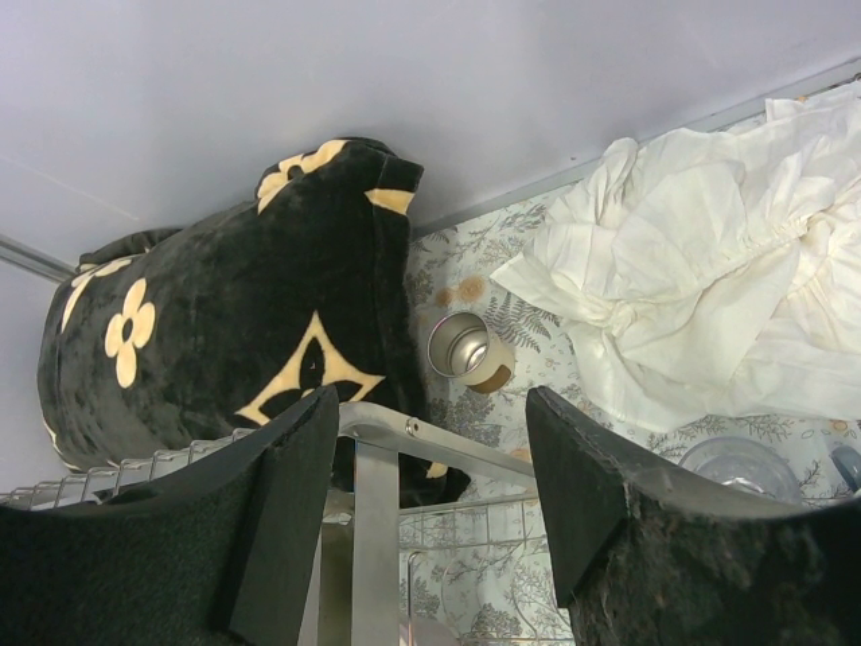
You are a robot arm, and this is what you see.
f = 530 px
Operator: How far must the arm move sideways so the gripper is aligned with the cloth at (697, 265), in centimeters? Leave out the unit. Positive means right.
Robot: +23.7
Operator: What is the projected distance from the fingertips to the cloth at (697, 265) along the approach direction, in centimeters? Leave out the unit.
Robot: 26.8
